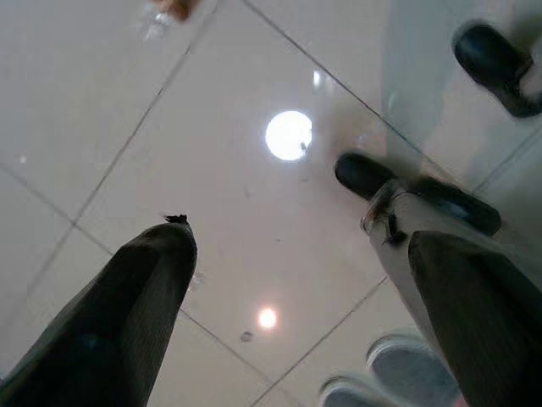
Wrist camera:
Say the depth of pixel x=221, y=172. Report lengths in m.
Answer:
Roughly 0.693 metres.
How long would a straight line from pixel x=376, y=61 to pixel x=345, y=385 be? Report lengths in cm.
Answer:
About 68.1 centimetres, straight-line.
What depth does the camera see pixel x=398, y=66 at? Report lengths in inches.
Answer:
The depth is 23.6 inches.
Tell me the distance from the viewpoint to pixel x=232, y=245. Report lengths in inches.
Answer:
About 29.0 inches from the camera.
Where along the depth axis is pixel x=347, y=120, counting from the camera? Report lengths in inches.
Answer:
Estimated at 25.0 inches.
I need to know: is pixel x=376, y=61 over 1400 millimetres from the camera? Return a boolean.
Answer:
False
